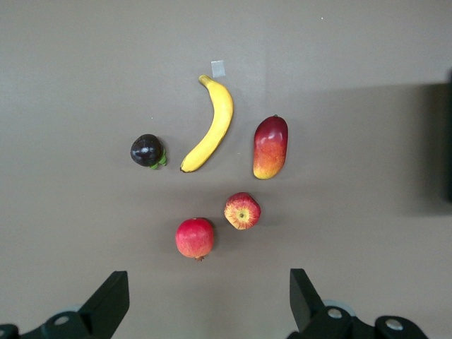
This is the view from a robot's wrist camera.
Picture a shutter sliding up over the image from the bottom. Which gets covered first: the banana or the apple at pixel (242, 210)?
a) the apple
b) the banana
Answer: a
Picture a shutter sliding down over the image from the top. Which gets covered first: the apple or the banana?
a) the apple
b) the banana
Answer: b
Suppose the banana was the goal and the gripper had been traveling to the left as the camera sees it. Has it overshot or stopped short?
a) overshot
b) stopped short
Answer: b
